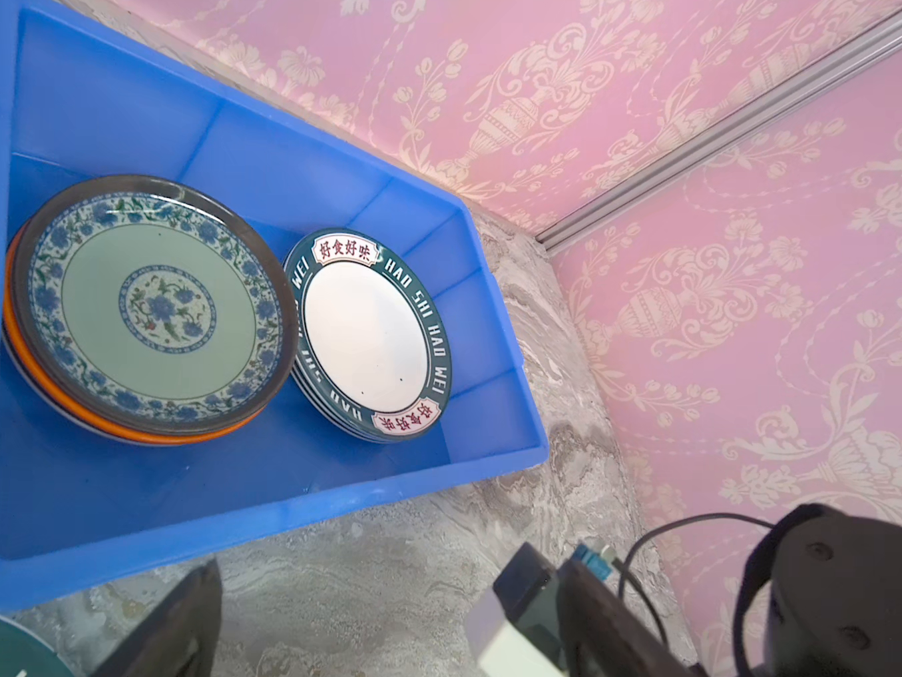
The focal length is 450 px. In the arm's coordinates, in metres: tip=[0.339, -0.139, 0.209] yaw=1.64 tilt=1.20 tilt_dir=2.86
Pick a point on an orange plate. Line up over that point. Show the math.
Orange plate: at (170, 436)
Spot straight below the gripper: (108, 631)
Error right in the picture ~ -0.008 m, after correcting for the viewing angle (in raw pixels, the point is right of the landing spot)
Error up in the picture ~ 0.075 m
Picture right, in the arm's axes = (cos(yaw), sin(yaw)) = (cos(1.64), sin(1.64)) = (-0.069, 0.998)
Picture up, in the arm's axes = (-sin(yaw), cos(yaw)) = (-0.998, -0.069)
Move = error right * picture right + error up * picture up = -0.008 * (-0.069, 0.998) + 0.075 * (-0.998, -0.069) = (-0.074, -0.013) m
New position = tip + move = (0.339, -0.139) + (-0.074, -0.013) = (0.265, -0.152) m
Distance to move = sqrt((-0.074)**2 + (-0.013)**2) = 0.075 m
Lined up already (within 0.02 m)? 0.075 >= 0.02, so no
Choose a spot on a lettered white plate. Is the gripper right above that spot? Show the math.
Lettered white plate: at (367, 333)
Spot straight below the gripper: (108, 631)
Error right in the picture ~ 0.135 m
Error up in the picture ~ 0.209 m
Picture right, in the arm's axes = (cos(yaw), sin(yaw)) = (cos(1.64), sin(1.64)) = (-0.069, 0.998)
Picture up, in the arm's axes = (-sin(yaw), cos(yaw)) = (-0.998, -0.069)
Move = error right * picture right + error up * picture up = 0.135 * (-0.069, 0.998) + 0.209 * (-0.998, -0.069) = (-0.218, 0.120) m
New position = tip + move = (0.339, -0.139) + (-0.218, 0.120) = (0.121, -0.019) m
Distance to move = sqrt((-0.218)**2 + 0.120**2) = 0.249 m
Lined up (within 0.02 m)? 0.249 >= 0.02, so no
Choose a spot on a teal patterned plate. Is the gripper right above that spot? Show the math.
Teal patterned plate: at (150, 305)
Spot straight below the gripper: (108, 631)
Error right in the picture ~ -0.034 m, after correcting for the viewing angle (in raw pixels, the point is right of the landing spot)
Error up in the picture ~ 0.146 m
Picture right, in the arm's axes = (cos(yaw), sin(yaw)) = (cos(1.64), sin(1.64)) = (-0.069, 0.998)
Picture up, in the arm's axes = (-sin(yaw), cos(yaw)) = (-0.998, -0.069)
Move = error right * picture right + error up * picture up = -0.034 * (-0.069, 0.998) + 0.146 * (-0.998, -0.069) = (-0.143, -0.044) m
New position = tip + move = (0.339, -0.139) + (-0.143, -0.044) = (0.196, -0.183) m
Distance to move = sqrt((-0.143)**2 + (-0.044)**2) = 0.150 m
Lined up (within 0.02 m)? 0.150 >= 0.02, so no
